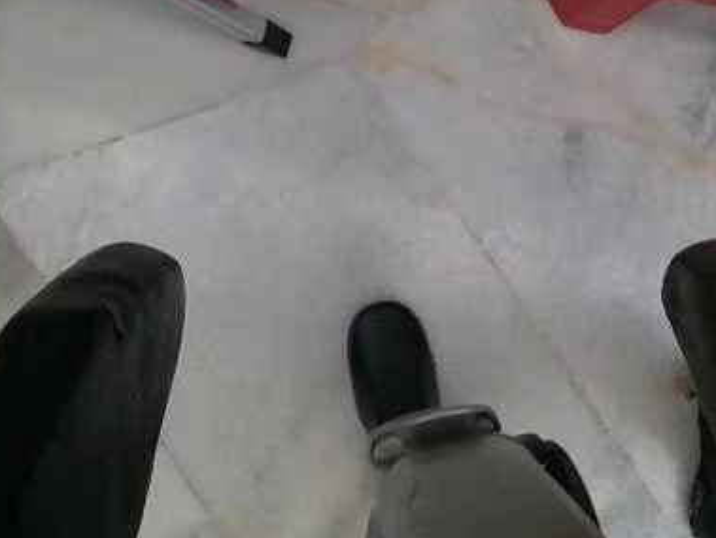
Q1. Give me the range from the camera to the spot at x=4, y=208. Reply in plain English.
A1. The z-distance from the camera to the spot at x=4, y=208 is 64.8 cm.

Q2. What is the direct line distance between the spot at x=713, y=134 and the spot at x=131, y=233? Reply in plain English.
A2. The distance from the spot at x=713, y=134 to the spot at x=131, y=233 is 50.4 cm.

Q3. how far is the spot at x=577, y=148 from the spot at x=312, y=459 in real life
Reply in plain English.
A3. As the crow flies, the spot at x=312, y=459 to the spot at x=577, y=148 is 34.7 cm.

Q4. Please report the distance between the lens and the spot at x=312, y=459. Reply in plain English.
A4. The spot at x=312, y=459 lies at roughly 65.8 cm from the camera.

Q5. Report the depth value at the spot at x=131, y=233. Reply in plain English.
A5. From the lens, the spot at x=131, y=233 is about 64.8 cm away.

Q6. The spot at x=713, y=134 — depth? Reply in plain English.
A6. The distance between the lens and the spot at x=713, y=134 is 65.2 cm.

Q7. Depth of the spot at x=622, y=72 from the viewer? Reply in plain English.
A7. The estimated depth of the spot at x=622, y=72 from the camera is 64.9 cm.

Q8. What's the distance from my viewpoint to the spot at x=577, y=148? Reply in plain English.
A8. As far as I can tell, the spot at x=577, y=148 is 65.1 cm from the camera.

